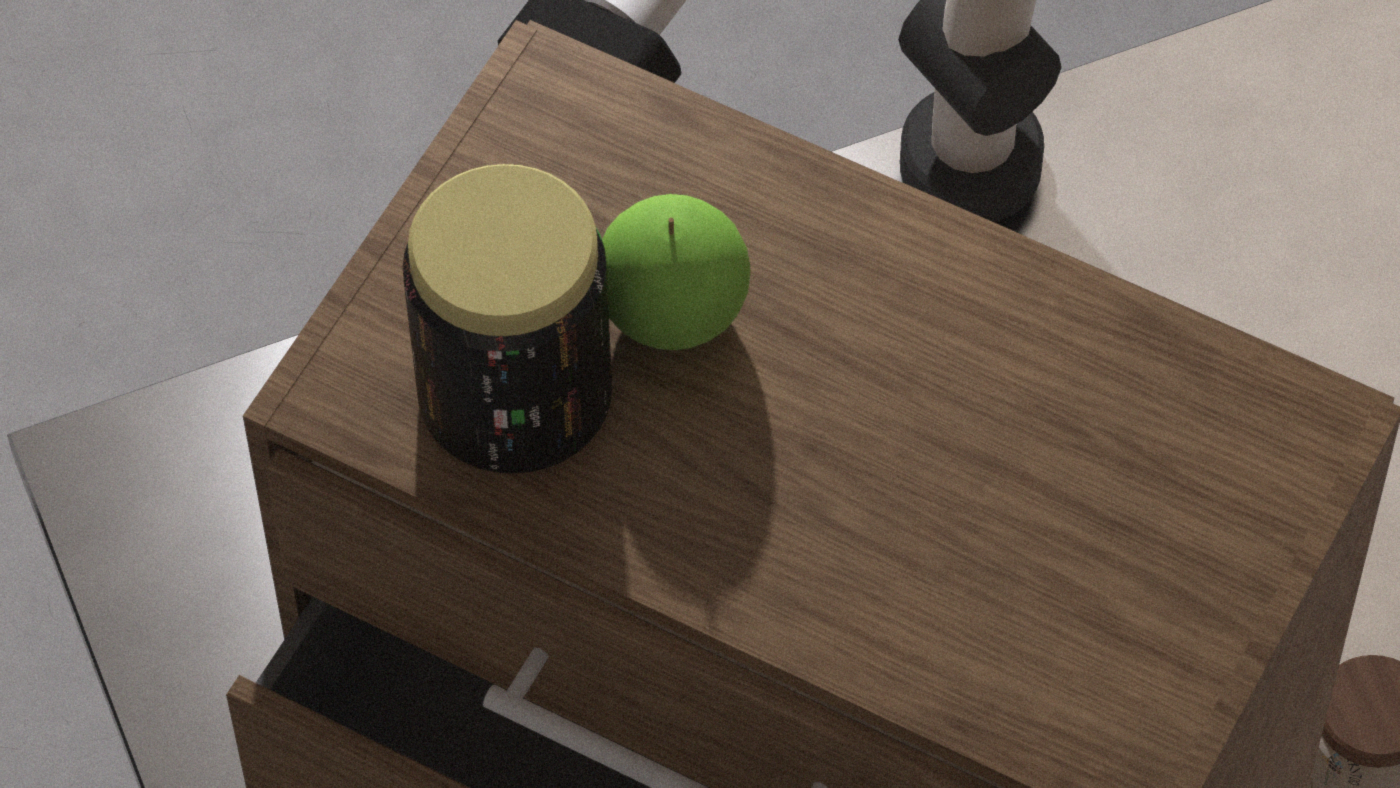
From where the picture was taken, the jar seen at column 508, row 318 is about 1.86 metres away.
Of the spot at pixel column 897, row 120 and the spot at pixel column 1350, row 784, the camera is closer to the spot at pixel column 1350, row 784.
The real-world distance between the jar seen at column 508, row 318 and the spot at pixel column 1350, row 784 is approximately 0.82 metres.
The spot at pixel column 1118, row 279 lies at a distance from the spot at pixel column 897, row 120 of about 1.83 metres.
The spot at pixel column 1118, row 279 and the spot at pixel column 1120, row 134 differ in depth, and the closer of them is the spot at pixel column 1118, row 279.
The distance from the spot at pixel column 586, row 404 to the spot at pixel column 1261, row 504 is 0.30 metres.
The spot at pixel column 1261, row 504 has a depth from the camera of 1.95 metres.
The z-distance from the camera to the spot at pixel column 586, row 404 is 1.94 metres.
